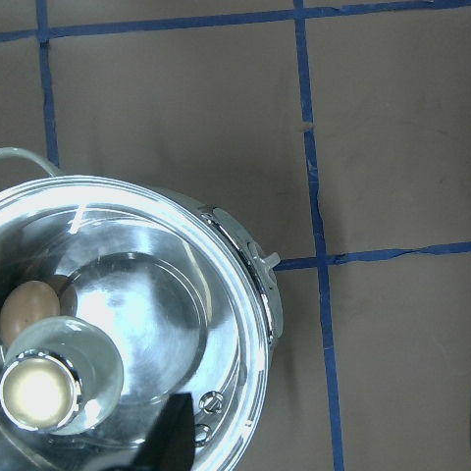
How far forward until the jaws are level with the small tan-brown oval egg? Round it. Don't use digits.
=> nineteen centimetres
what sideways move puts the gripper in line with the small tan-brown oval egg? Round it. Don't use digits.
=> twenty-two centimetres left
